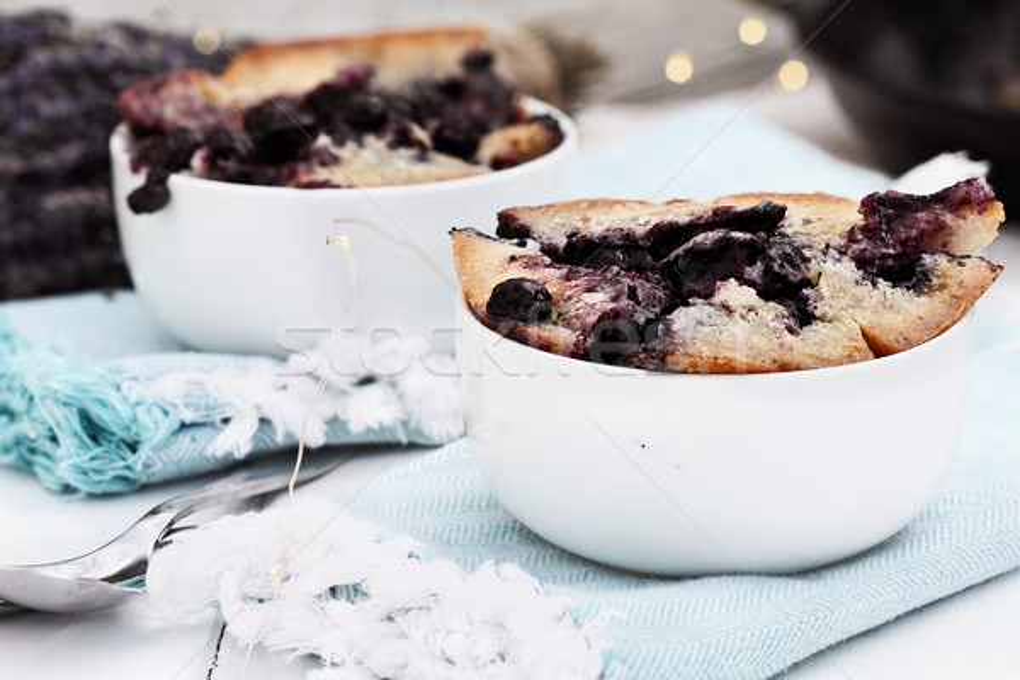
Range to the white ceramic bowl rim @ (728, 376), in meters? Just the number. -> 0.356
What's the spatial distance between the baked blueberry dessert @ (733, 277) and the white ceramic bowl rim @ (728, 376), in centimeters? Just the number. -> 3.0
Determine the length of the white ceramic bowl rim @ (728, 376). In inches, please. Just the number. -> 4.2
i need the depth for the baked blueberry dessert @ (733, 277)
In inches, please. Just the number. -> 14.8
